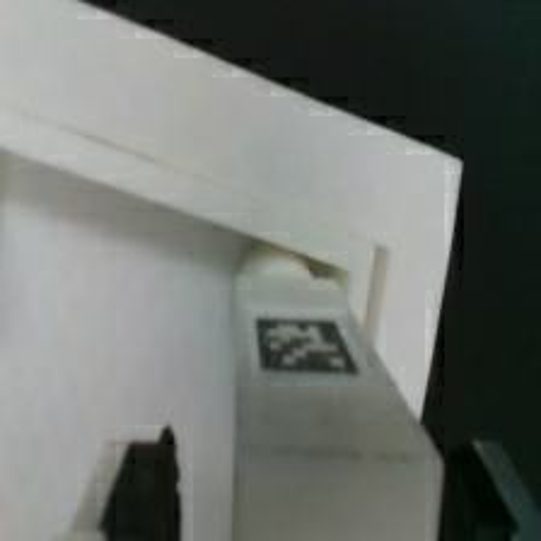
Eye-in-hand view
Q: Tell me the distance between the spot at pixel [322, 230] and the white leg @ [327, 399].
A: Roughly 2.0 inches
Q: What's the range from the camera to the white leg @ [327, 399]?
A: Roughly 2.9 inches
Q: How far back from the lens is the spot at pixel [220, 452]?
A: Roughly 6.0 inches
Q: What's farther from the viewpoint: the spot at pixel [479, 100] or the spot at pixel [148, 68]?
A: The spot at pixel [479, 100]
